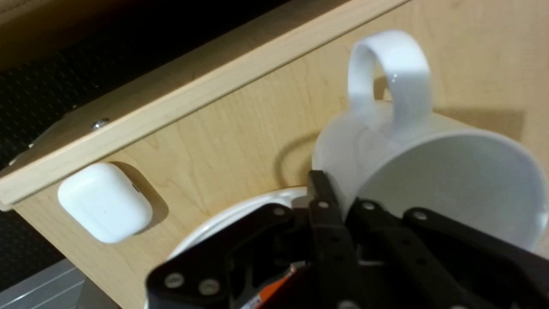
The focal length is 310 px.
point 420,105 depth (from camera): 127 mm.
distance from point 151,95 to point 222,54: 64 mm.
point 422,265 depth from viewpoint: 86 mm.
